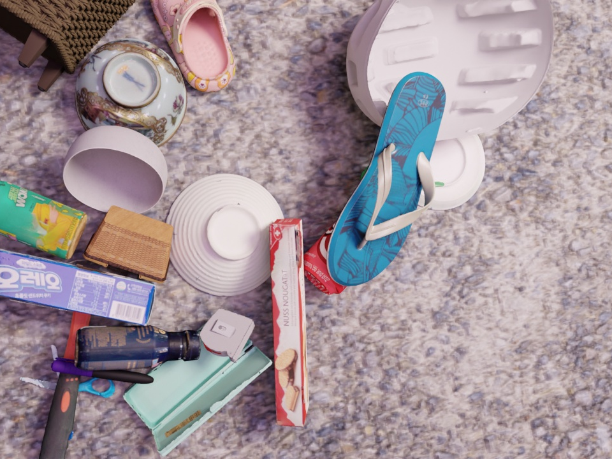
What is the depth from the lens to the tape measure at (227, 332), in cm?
78.7
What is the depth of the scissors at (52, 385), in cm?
79.0
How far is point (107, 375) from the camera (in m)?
0.756
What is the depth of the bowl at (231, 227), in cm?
81.1
